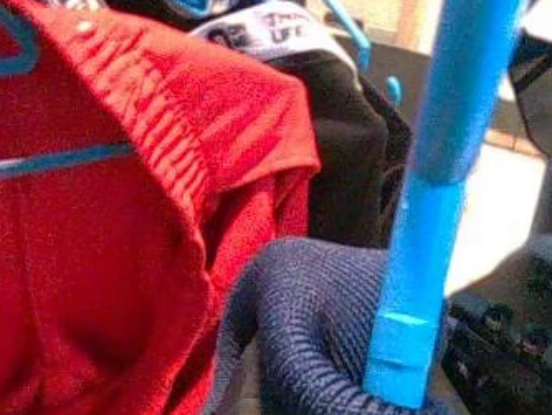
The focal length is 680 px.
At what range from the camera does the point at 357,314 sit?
0.071m

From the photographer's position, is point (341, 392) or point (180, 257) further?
point (180, 257)

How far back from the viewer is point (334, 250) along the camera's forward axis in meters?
0.083

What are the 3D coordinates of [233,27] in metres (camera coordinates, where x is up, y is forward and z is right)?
(0.100, 0.379, -0.024)

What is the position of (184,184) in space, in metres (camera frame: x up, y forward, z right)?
(0.010, 0.314, -0.043)

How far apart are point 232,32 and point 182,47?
0.081 metres

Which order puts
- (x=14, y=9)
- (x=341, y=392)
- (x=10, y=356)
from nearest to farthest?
(x=341, y=392) → (x=14, y=9) → (x=10, y=356)

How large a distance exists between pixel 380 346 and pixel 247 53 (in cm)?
32.9

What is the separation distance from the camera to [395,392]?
65mm

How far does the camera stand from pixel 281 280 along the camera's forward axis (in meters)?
0.080

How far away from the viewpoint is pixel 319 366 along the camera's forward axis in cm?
6.7

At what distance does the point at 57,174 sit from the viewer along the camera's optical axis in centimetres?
31.7

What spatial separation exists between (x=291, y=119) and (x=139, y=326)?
0.497ft

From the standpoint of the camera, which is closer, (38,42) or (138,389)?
(38,42)

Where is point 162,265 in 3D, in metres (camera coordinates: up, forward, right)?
(-0.032, 0.368, -0.062)

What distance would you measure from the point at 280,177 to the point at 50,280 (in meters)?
0.134

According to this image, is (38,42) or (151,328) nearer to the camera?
(38,42)

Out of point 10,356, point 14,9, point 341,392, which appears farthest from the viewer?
point 10,356

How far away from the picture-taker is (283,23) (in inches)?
14.71

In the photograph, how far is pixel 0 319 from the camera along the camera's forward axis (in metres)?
0.352

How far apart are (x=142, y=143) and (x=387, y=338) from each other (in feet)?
0.781

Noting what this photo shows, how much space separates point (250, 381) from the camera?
0.248ft

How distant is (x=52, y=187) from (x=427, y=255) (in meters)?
0.278
